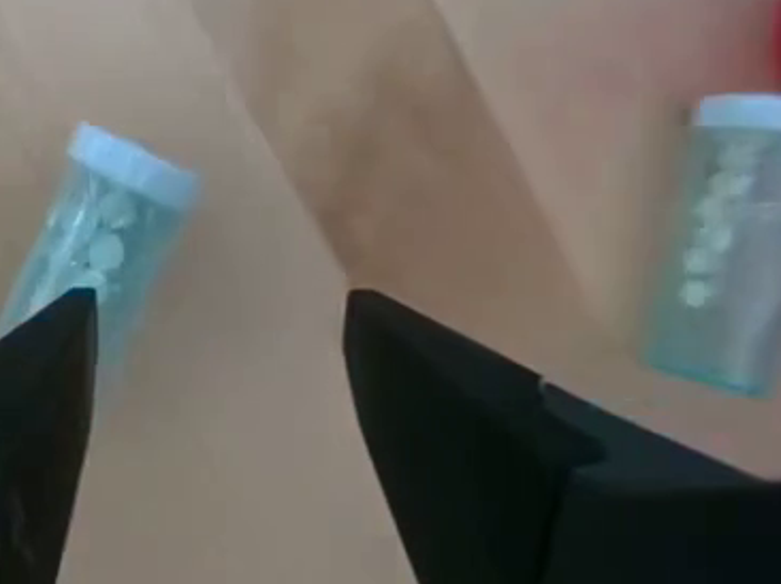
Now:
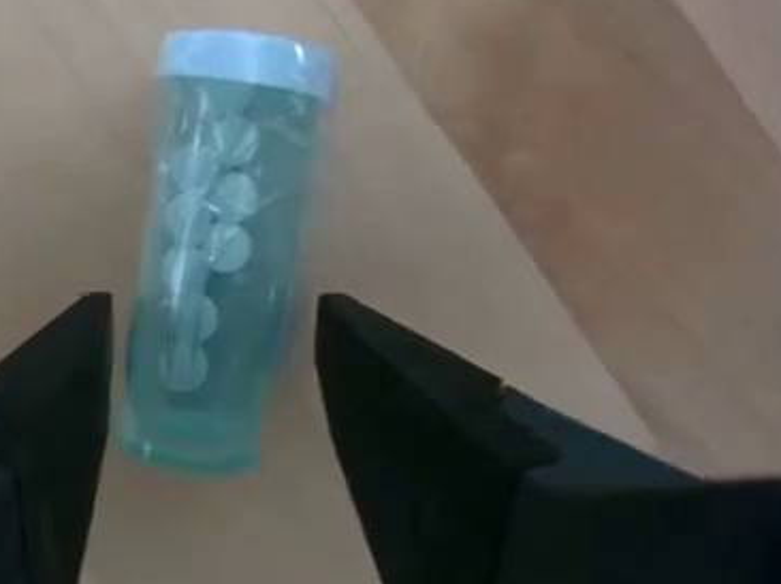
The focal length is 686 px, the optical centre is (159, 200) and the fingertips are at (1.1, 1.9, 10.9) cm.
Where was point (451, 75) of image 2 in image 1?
[310, 154]
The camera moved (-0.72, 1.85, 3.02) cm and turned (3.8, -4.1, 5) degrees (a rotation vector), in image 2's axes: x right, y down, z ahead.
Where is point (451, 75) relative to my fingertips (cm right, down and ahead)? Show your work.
Same point in image 1: (310, 154)
Lens distortion: small
With the camera's turn undone = (310, 154) rotated by (-3.8, 4.1, -5) degrees = (359, 184)
Disparity in y = 184 - 75 = 109 px
Pixels from centre = 184 - 200 = -16 px
Depth = (focal length * move down - pixels from centre * move ahead) / disparity = (686 * 1.85 - (-16) * 3.02) / 109 = (1269.1 - (-48.32)) / 109 = 1317.42 / 109 = 12.1 cm
Right of the camera = (x - centre x) * depth / focal length = (451 - 159) * 12.1 / 686 = 5.2 cm
Down from the camera = (y - centre y) * depth / focal length = (75 - 200) * 12.1 / 686 = -2.2 cm
From the fingertips = (right, down, depth) - fingertips = (5.2, -2.2, 12.1) - (1.1, 1.9, 10.9) = (4.1, -4.1, 1.2) cm
Is that point where the fingertips would close? no
